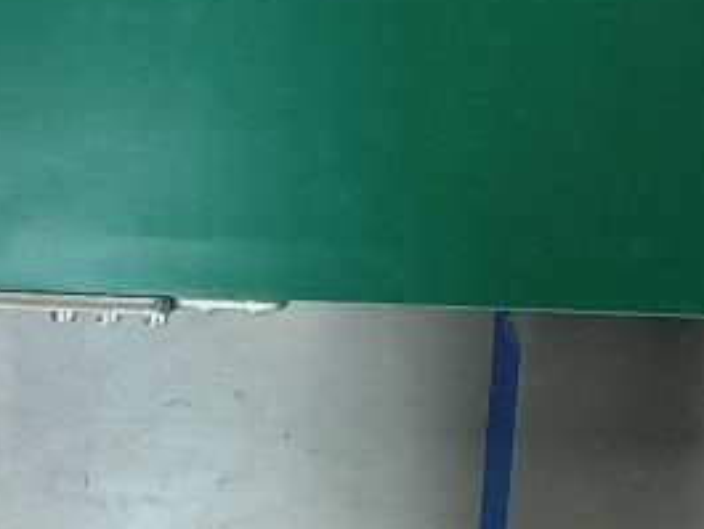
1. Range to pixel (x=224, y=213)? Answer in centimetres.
37.4 cm
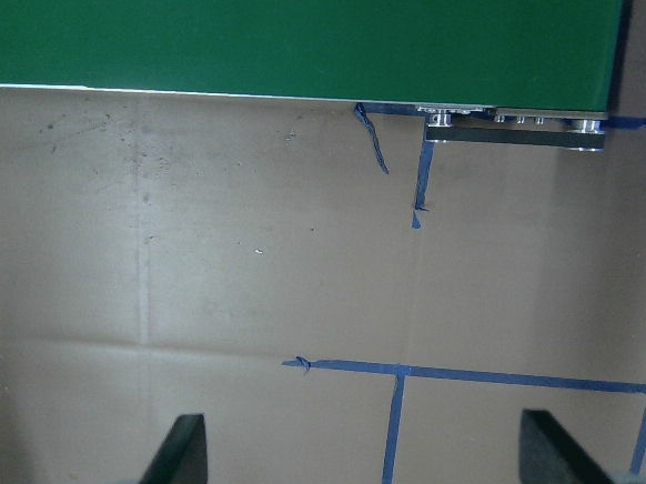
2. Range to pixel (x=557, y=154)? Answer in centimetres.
43.7 cm
